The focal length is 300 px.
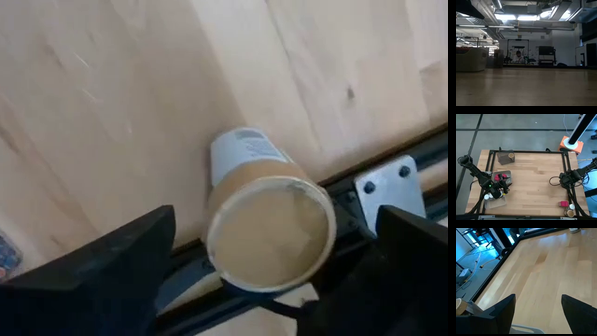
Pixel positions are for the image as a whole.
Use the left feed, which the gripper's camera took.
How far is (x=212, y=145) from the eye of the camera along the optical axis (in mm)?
219

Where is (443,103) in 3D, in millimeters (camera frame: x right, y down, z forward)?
(180, -52, 231)

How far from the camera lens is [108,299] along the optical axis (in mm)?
67

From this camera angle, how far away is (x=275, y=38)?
21.0cm

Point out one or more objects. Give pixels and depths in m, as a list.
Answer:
- tan-topped jar [270,229]: 0.131 m
- metal bracket [388,187]: 0.224 m

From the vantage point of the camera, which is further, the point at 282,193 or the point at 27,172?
the point at 27,172

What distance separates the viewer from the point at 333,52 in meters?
0.214

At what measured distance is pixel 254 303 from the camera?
25.4 cm

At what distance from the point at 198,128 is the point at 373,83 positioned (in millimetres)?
137

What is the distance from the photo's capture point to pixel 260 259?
135 millimetres

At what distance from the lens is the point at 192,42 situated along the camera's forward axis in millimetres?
208

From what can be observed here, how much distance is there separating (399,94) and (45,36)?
253 millimetres

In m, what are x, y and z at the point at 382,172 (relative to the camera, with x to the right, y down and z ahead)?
(0.121, 0.004, 0.220)

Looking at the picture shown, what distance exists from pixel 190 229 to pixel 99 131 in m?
0.101

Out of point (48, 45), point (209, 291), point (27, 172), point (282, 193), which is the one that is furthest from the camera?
point (209, 291)

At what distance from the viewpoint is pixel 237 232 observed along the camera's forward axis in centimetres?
13.1

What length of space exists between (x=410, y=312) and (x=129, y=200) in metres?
0.197
